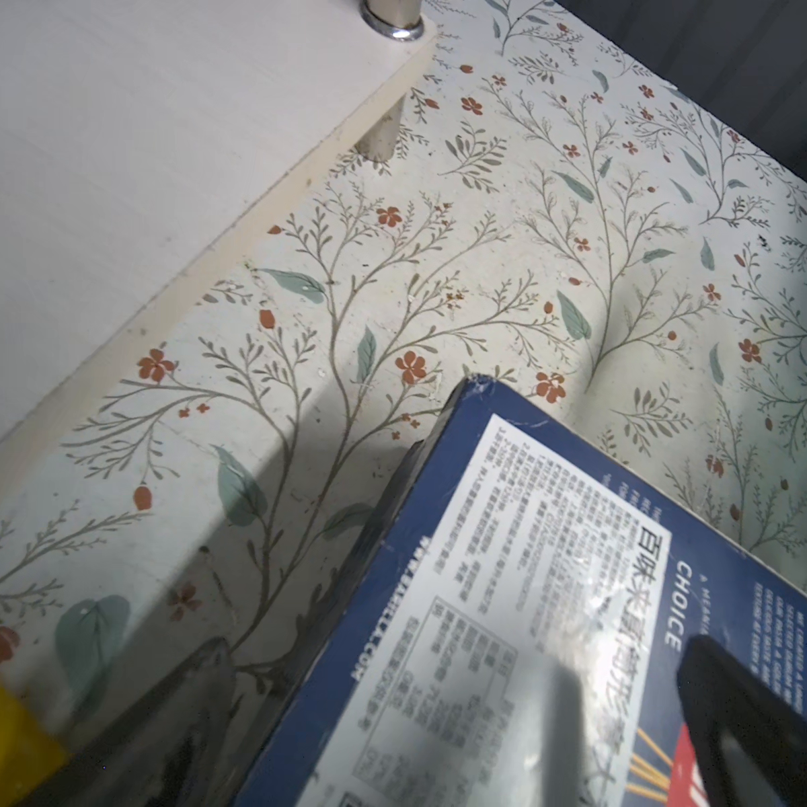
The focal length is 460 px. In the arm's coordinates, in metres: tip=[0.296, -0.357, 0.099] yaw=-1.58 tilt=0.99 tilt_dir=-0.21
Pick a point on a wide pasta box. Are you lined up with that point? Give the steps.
Wide pasta box: pixel (481, 674)
Spot straight below the gripper: (443, 665)
Offset right in the image ≈ 0.010 m
Offset up in the image ≈ -0.002 m
Image right, in the arm's axes = (cos(yaw), sin(yaw)) = (cos(-1.58), sin(-1.58)) = (-0.009, -1.000)
Image up, in the arm's axes = (-sin(yaw), cos(yaw)) = (1.000, -0.009)
Move = offset right × image right + offset up × image up = 0.010 × (-0.009, -1.000) + (-0.002) × (1.000, -0.009) = (-0.002, -0.010) m
Target = tip + move = (0.296, -0.357) + (-0.002, -0.010) = (0.294, -0.367) m
Distance to move = √((-0.002)² + (-0.010)²) = 0.010 m
Lined up (within 0.02 m)? 0.010 < 0.02, so yes
